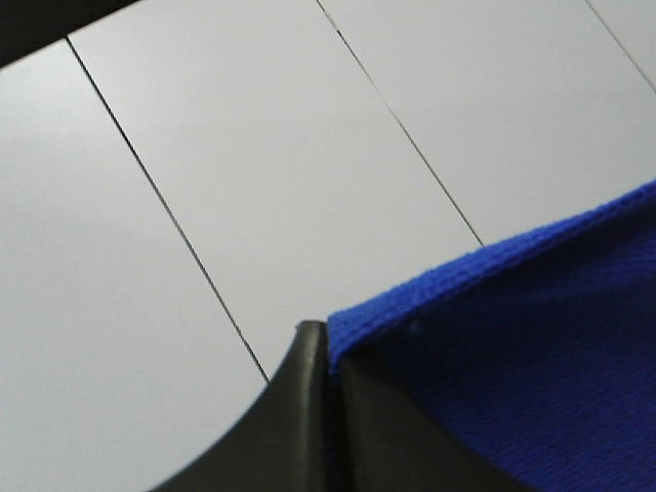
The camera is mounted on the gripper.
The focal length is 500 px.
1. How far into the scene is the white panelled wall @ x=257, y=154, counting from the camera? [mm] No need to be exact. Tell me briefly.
782 millimetres from the camera.
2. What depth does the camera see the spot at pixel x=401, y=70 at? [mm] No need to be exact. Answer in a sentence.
I'd say 835 millimetres.
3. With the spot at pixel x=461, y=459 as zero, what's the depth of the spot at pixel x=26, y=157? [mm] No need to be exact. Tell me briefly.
by 675 millimetres
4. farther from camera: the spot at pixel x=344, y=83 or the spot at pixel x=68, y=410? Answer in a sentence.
The spot at pixel x=344, y=83 is more distant.
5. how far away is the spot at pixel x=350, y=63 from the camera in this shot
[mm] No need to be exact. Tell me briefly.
828 millimetres.
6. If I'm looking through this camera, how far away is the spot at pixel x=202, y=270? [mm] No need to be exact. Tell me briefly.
Around 732 millimetres.
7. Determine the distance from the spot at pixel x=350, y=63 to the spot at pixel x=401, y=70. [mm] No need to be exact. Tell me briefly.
About 86 millimetres.
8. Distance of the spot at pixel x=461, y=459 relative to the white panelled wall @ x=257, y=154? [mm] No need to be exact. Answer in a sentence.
My estimate is 739 millimetres.
